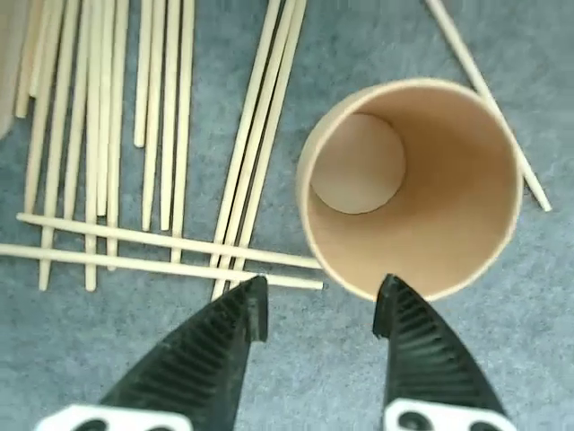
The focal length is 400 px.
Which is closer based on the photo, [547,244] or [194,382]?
[194,382]

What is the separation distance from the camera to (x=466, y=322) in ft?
0.88

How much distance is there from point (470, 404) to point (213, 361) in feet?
0.18

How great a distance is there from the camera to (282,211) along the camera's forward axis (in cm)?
24.0

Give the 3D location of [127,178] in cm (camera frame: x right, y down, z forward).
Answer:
(-9.6, -2.1, 22.8)

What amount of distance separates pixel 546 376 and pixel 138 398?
0.30m

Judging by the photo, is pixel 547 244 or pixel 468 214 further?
pixel 547 244

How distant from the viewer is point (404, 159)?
9.40 inches

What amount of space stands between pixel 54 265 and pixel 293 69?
17.8 centimetres

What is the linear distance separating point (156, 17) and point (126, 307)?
0.542 feet

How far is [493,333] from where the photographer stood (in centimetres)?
27.1

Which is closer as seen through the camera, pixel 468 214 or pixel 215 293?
pixel 468 214

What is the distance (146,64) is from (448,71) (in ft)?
0.55

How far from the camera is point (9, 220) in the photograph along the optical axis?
0.750 feet

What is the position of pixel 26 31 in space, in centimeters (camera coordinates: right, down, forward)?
(-14.0, -9.5, 20.7)

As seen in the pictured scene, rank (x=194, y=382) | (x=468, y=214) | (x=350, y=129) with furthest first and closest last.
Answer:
(x=350, y=129), (x=468, y=214), (x=194, y=382)

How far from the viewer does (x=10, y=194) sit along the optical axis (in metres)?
0.23

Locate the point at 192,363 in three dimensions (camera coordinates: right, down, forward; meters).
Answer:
(-0.024, 0.033, 0.092)

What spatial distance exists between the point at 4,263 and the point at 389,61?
0.25 meters

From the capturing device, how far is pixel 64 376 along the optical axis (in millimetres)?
253

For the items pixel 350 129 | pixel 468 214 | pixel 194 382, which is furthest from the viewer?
pixel 350 129

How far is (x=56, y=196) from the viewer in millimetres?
226

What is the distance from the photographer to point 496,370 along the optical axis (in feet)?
0.91
